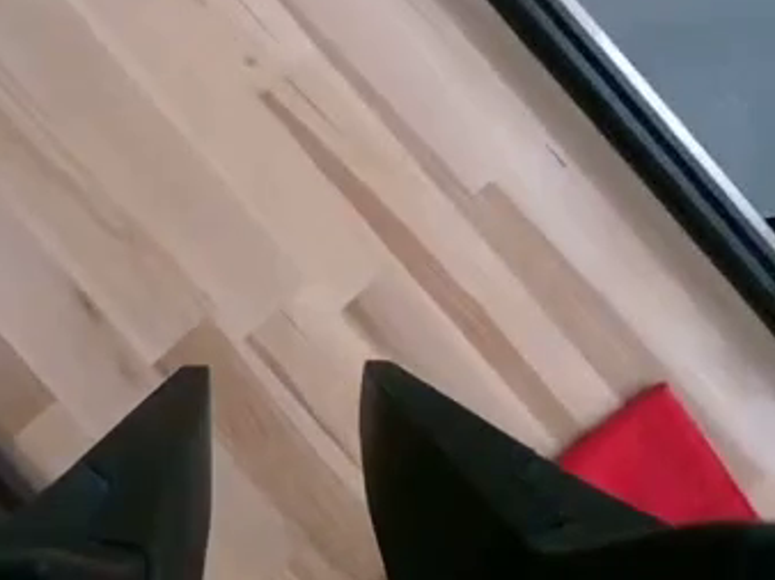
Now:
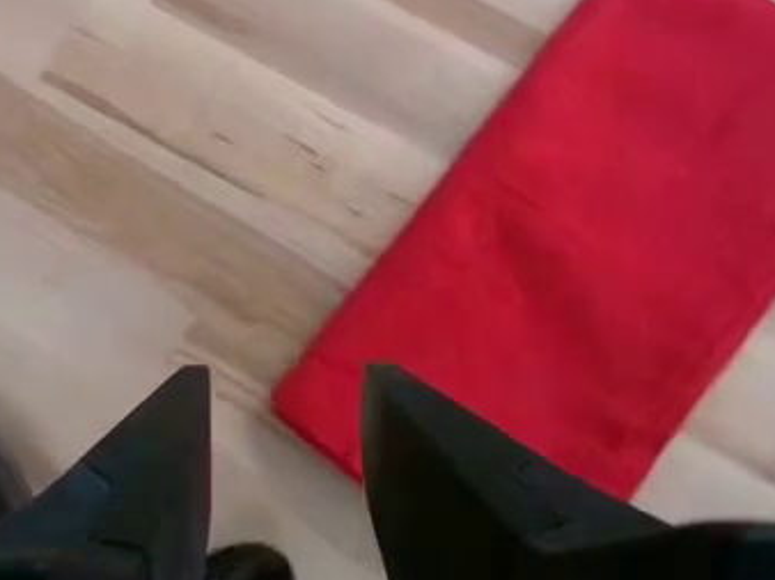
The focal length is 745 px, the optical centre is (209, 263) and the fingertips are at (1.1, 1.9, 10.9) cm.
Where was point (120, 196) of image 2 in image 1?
[271, 444]
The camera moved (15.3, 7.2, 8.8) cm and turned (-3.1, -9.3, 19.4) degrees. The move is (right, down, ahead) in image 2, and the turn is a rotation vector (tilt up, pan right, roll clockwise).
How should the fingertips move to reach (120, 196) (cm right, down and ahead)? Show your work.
Same point in image 1: (271, 444)
Lens distortion: small
Corrected for the turn = (271, 444) rotated by (3.1, 9.3, -19.4) degrees = (444, 356)
Parallax in x = 444 - 120 = 324 px
Pixels from centre = 444 - 209 = 235 px
Depth = (focal length * move right - pixels from centre * move ahead) / parallax = (745 * 15.3 - 235 * 8.8) / 324 = (11398.5 - 2068) / 324 = 9330.5 / 324 = 28.8 cm
Right of the camera = (x - centre x) * depth / focal length = (120 - 209) * 28.8 / 745 = -3.4 cm
Down from the camera = (y - centre y) * depth / focal length = (196 - 263) * 28.8 / 745 = -2.6 cm
Offset = (right, down, depth) - fingertips = (-3.4, -2.6, 28.8) - (1.1, 1.9, 10.9) = (-4.5, -4.5, 17.9) cm
Is that point where the fingertips would close? no
